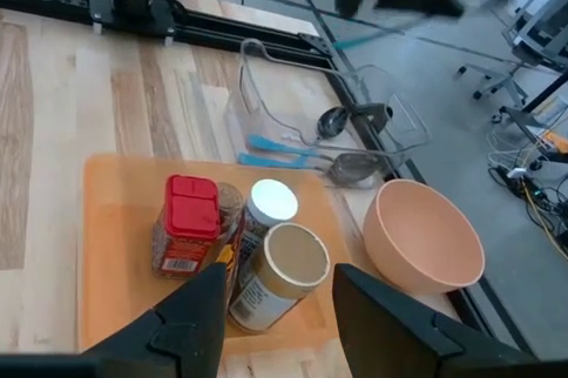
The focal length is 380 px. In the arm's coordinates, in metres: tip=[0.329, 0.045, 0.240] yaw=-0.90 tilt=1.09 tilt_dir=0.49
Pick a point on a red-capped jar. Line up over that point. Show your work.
Red-capped jar: at (191, 223)
Where the gripper would land: below the image
Error right in the image ≈ 0.000 m
Error up in the image ≈ 0.146 m
Image right, in the arm's axes = (cos(yaw), sin(yaw)) = (cos(-0.90), sin(-0.90)) = (0.622, -0.783)
Image up, in the arm's axes = (-sin(yaw), cos(yaw)) = (0.783, 0.622)
Move = error right × image right + error up × image up = 0.000 × (0.622, -0.783) + 0.146 × (0.783, 0.622) = (0.114, 0.091) m
New position = tip + move = (0.329, 0.045) + (0.114, 0.091) = (0.443, 0.136) m
Length of the move = √(0.114² + 0.091²) = 0.146 m
Lined up to begin with (within 0.02 m)? 0.146 ≥ 0.02, so no
